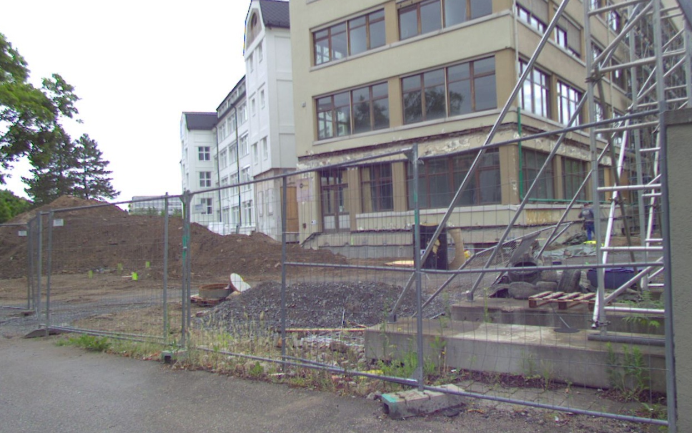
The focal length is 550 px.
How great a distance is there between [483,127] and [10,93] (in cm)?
2008

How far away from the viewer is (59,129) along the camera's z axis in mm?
24877

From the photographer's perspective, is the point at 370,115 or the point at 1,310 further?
the point at 370,115

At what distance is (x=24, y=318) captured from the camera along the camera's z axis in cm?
1156

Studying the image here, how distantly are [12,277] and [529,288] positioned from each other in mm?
21947

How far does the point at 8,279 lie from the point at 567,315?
22.8 metres

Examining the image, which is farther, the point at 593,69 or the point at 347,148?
the point at 347,148

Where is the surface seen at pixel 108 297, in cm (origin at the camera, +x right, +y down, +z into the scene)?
(-671, 222, 1551)

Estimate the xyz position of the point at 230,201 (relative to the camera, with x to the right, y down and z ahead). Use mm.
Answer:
(-15746, -2016, 75391)

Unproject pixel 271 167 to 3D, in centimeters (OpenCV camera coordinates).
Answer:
(-588, -380, 4367)

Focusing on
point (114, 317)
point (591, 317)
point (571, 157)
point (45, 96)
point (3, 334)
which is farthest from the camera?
point (571, 157)

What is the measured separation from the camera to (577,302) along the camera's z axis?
6.91 meters

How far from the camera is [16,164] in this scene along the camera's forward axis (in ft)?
73.3

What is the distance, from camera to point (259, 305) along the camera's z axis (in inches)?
382

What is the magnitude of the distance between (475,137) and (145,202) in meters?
20.7

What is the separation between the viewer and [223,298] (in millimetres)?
10757

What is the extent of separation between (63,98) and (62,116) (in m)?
0.83

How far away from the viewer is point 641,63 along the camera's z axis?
179 inches

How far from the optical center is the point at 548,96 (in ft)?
96.3

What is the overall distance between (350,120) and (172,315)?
70.0ft

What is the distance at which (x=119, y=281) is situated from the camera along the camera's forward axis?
19650 mm

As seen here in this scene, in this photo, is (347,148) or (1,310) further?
(347,148)

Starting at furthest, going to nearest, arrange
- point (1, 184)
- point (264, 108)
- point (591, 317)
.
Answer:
point (264, 108) → point (1, 184) → point (591, 317)
